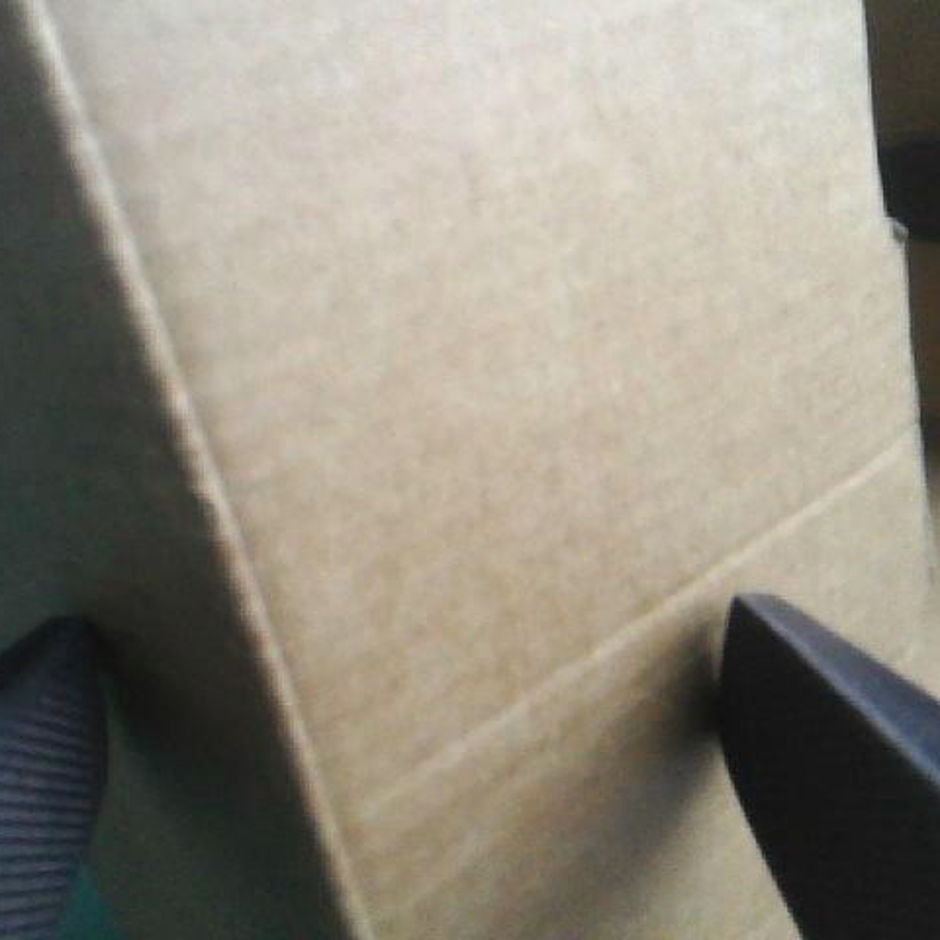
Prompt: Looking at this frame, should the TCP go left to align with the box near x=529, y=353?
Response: No.

